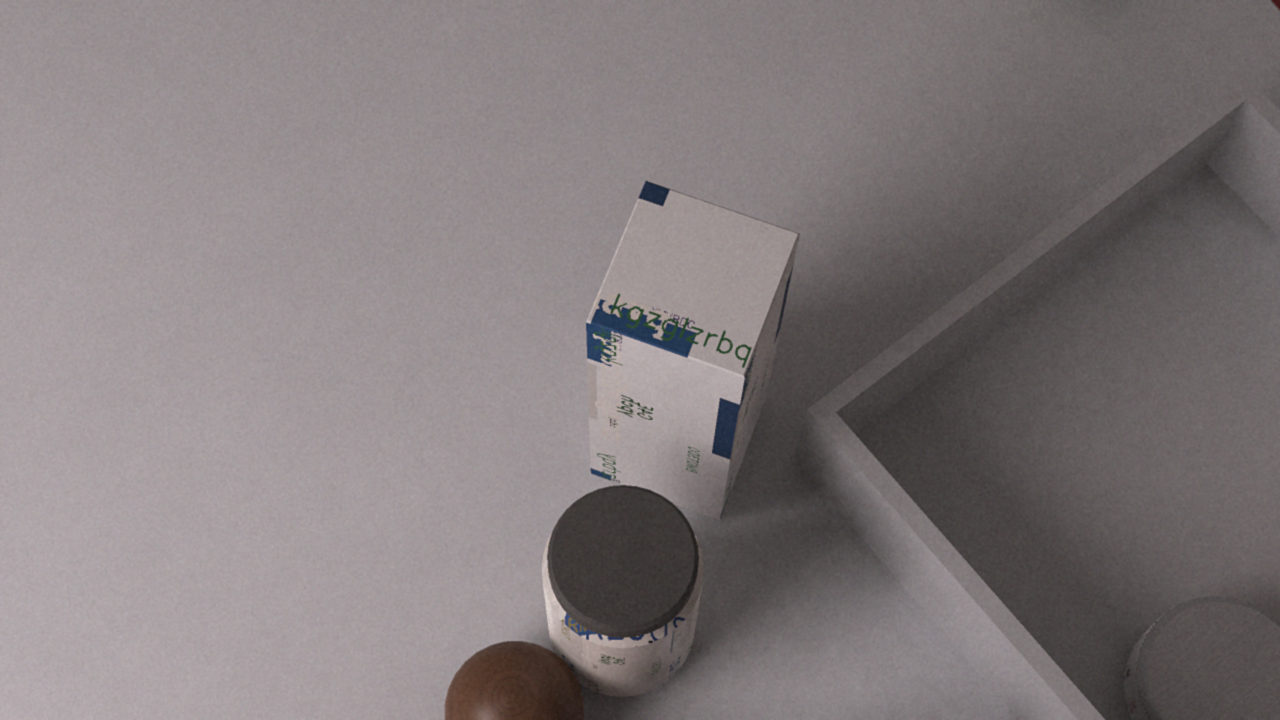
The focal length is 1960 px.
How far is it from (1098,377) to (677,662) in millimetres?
277

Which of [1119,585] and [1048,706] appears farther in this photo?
[1119,585]

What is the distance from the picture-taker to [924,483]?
1.01 meters

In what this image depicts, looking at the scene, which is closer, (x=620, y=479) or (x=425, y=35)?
(x=620, y=479)

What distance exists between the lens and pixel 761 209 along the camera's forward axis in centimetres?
107.3

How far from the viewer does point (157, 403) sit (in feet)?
3.37

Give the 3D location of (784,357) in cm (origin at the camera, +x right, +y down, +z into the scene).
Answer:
(7.7, -0.1, 104.1)

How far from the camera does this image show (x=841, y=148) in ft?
3.57

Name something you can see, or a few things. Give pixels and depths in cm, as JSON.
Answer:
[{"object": "jar", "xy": [622, 589], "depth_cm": 85.9}]

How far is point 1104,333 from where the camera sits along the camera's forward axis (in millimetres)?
1045

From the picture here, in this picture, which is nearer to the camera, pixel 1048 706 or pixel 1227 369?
pixel 1048 706

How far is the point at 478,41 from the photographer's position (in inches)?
43.69

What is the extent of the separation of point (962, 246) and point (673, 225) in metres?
0.28

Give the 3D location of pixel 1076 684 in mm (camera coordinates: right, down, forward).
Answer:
(218, 162, 975)

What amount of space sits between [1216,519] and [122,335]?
581 millimetres

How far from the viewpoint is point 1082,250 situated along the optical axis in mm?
1042

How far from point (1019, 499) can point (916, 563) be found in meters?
0.09

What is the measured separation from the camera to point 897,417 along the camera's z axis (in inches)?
40.40
